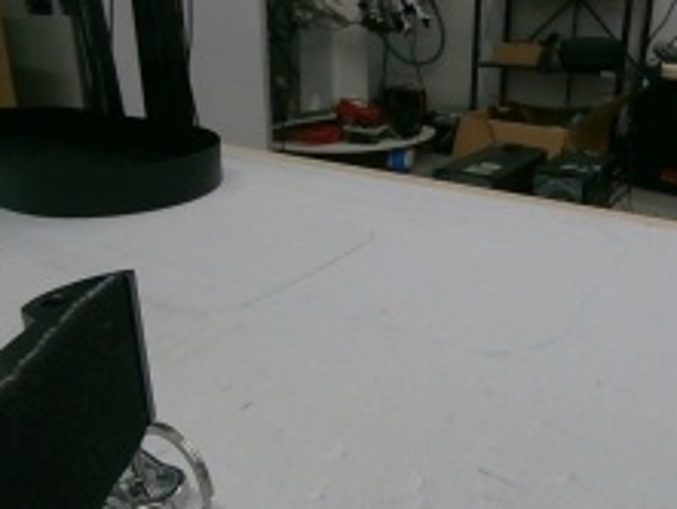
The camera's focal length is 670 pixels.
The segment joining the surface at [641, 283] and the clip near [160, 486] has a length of 0.242 m.
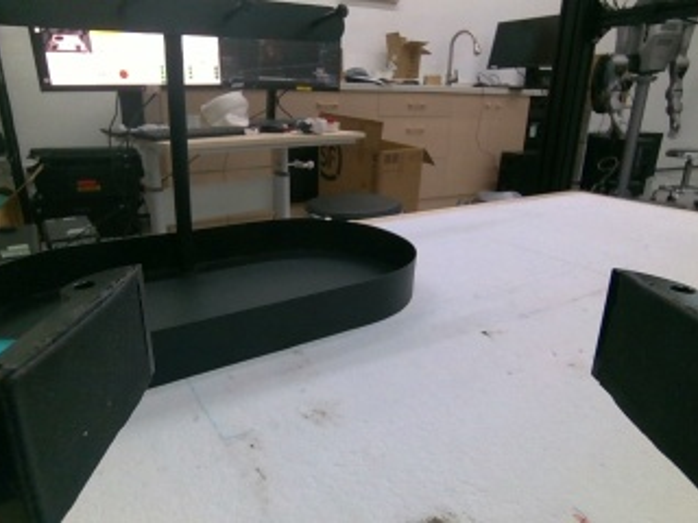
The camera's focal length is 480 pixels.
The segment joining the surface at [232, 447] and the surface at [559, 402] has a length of 0.153 m.
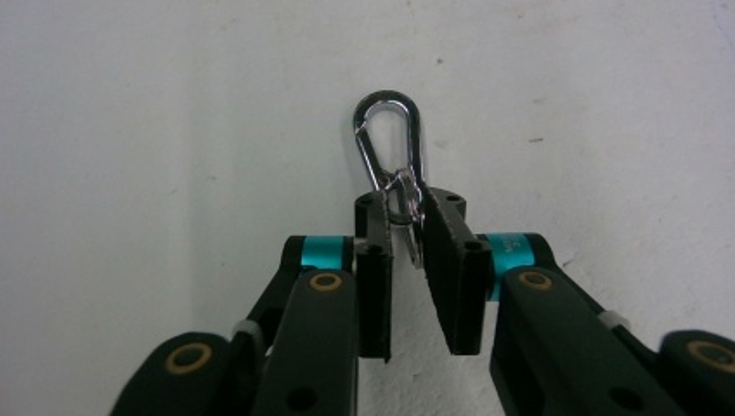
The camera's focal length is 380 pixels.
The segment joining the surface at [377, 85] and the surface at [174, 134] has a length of 0.077 m.
